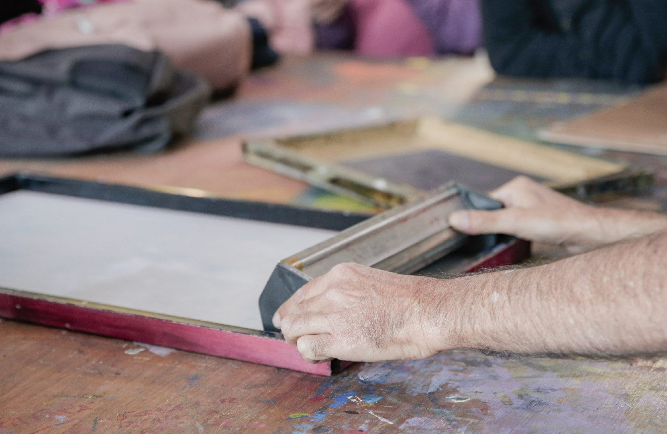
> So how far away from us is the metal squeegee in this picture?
68.8 centimetres.
